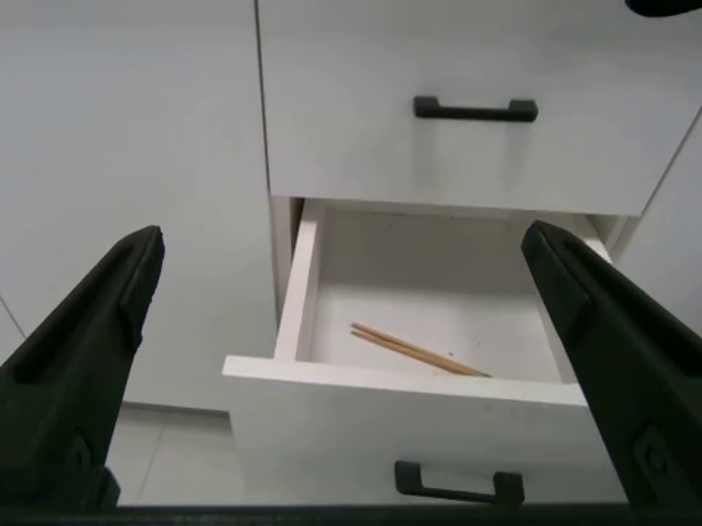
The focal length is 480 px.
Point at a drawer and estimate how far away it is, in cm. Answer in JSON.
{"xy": [614, 70], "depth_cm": 39.4}
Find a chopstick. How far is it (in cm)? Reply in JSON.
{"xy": [364, 333], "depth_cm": 58.4}
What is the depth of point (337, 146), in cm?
45.9
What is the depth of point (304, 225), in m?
0.52
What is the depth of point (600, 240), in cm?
52.9
